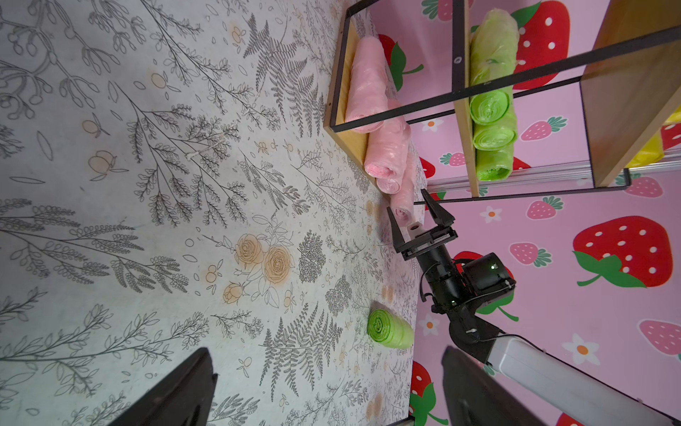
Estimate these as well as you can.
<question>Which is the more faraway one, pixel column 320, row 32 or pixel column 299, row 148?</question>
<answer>Pixel column 320, row 32.</answer>
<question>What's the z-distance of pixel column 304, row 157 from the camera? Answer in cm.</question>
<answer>29.5 cm.</answer>
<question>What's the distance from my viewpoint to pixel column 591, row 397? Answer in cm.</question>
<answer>29.2 cm.</answer>
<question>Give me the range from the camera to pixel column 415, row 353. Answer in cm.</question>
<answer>69.5 cm.</answer>
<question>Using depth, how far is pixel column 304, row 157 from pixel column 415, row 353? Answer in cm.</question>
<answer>65.3 cm.</answer>
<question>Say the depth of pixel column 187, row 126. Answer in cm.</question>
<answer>18.3 cm.</answer>
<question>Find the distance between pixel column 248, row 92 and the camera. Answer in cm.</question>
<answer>22.9 cm.</answer>
